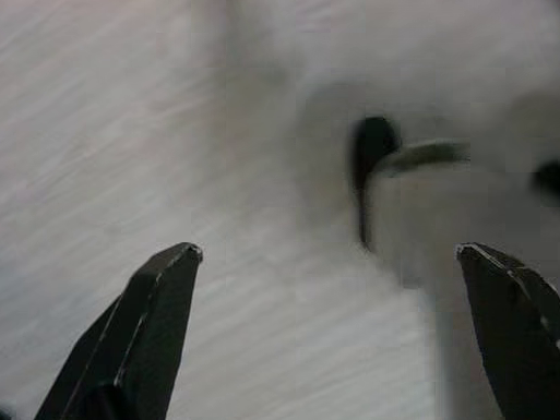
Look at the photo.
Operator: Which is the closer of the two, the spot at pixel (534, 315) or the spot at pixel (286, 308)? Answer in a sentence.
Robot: The nearer to the camera, of the spot at pixel (534, 315) and the spot at pixel (286, 308), is the spot at pixel (534, 315).
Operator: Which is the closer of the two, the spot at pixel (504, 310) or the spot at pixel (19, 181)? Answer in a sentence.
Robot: The nearer to the camera, of the spot at pixel (504, 310) and the spot at pixel (19, 181), is the spot at pixel (504, 310).
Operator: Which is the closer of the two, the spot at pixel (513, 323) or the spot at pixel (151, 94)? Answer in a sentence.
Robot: The nearer to the camera, of the spot at pixel (513, 323) and the spot at pixel (151, 94), is the spot at pixel (513, 323).
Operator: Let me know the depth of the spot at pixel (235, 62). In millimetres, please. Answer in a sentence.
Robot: From the viewpoint of this photo, the spot at pixel (235, 62) is 592mm away.
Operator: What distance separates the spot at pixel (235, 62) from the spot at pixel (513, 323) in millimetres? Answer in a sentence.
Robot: The distance of the spot at pixel (235, 62) from the spot at pixel (513, 323) is about 563mm.
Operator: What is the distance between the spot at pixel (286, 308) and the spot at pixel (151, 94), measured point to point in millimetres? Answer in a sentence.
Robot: Measured in 3D, the distance from the spot at pixel (286, 308) to the spot at pixel (151, 94) is 372mm.
